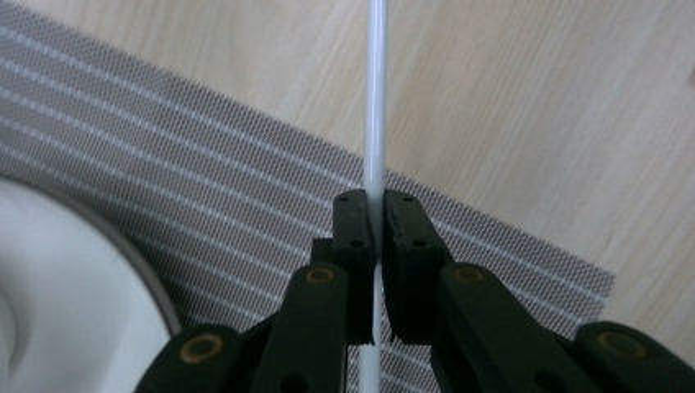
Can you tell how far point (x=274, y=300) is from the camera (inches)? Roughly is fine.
Its depth is about 7 inches.
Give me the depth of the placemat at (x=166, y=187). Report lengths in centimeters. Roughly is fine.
The camera is 16 centimeters from the placemat at (x=166, y=187).
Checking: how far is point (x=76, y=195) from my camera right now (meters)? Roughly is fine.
Depth: 0.17 meters.
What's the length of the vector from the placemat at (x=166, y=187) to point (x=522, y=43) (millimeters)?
Roughly 168 millimeters.
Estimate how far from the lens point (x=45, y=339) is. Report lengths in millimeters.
About 171 millimeters.
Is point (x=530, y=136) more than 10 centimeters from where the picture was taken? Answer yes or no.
yes
